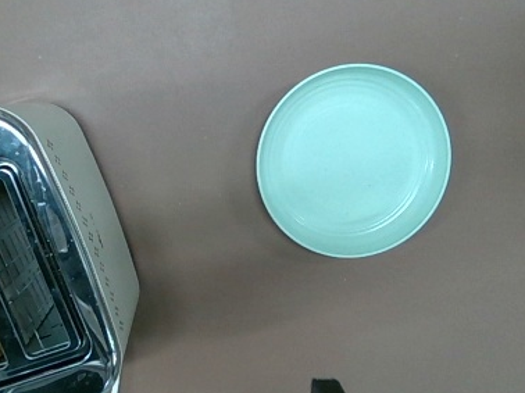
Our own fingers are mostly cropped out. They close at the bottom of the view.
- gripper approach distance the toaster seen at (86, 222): 26.8 centimeters
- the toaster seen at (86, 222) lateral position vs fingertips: Left: 7.1 centimeters
